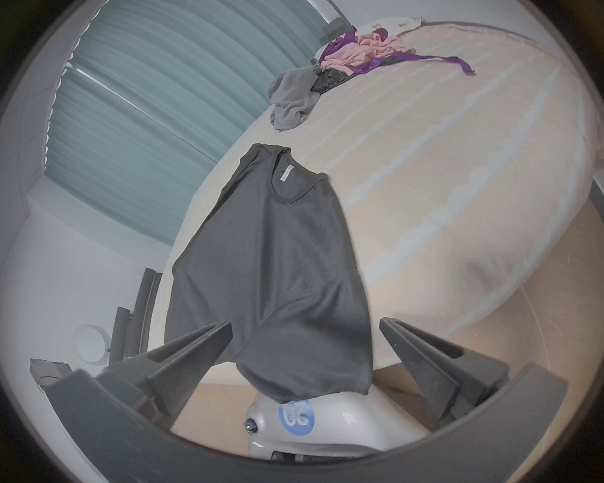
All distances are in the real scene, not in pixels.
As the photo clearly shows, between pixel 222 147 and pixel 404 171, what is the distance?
5.809 ft

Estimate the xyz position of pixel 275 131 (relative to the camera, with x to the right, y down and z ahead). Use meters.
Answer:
(-0.086, -0.360, 0.467)

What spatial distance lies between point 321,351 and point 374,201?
142 mm

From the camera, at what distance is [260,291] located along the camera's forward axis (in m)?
0.179

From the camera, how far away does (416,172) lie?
0.126 m

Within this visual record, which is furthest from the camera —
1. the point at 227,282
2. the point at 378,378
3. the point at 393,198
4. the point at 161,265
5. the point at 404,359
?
the point at 161,265

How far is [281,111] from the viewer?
1.143 ft

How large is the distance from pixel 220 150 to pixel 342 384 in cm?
186.9

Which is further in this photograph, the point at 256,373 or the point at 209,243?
the point at 209,243

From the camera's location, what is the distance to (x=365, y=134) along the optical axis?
0.636 ft

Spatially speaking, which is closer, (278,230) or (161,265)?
(278,230)

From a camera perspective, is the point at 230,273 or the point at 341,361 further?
the point at 230,273

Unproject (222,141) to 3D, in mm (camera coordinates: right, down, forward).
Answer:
(-783, -985, 1349)

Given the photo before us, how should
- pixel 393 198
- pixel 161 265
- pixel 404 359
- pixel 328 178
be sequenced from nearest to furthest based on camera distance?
pixel 404 359, pixel 393 198, pixel 328 178, pixel 161 265

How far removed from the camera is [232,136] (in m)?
1.338

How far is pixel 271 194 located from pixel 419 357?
27.1cm

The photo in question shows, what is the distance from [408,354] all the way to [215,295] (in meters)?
0.284

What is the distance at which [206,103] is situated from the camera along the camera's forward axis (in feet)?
3.423

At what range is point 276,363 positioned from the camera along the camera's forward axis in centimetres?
13.3

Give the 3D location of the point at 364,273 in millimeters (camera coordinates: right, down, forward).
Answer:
(51, 26, 126)

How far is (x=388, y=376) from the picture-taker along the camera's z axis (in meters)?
0.089

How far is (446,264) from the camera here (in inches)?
3.54

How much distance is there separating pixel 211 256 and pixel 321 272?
0.954 feet
